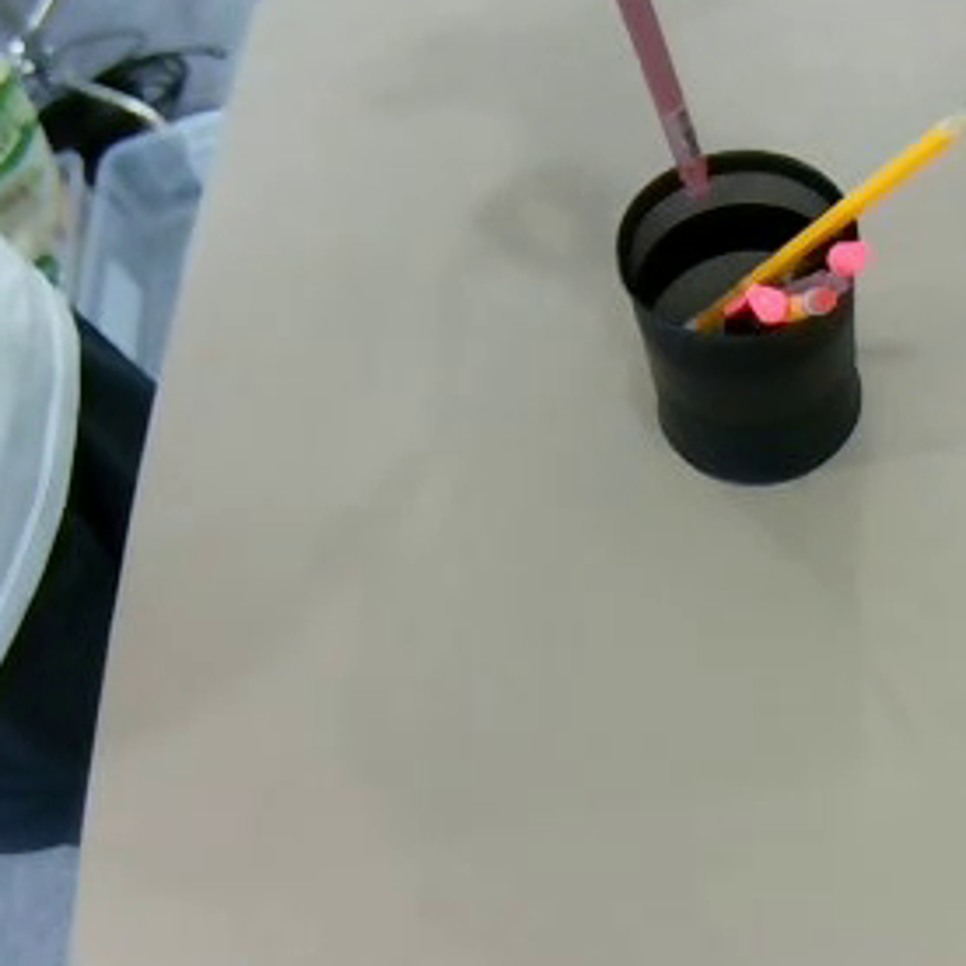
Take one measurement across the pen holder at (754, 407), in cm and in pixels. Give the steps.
Actual size ≈ 12.5 cm
Edge pixels: (716, 155), (772, 479)
Size in the image = √((772 - 716)² + (479 - 155)²) = 329 px
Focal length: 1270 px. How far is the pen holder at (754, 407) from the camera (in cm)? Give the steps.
Depth = focal length × actual size / size in the image = 1270 × 12.5 / 329 = 48.3 cm
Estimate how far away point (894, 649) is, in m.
0.460
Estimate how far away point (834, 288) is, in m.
0.388
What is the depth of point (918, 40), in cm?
56.7
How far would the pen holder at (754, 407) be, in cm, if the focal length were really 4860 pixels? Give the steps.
Depth = focal length × actual size / size in the image = 4860 × 12.5 / 329 = 184.7 cm
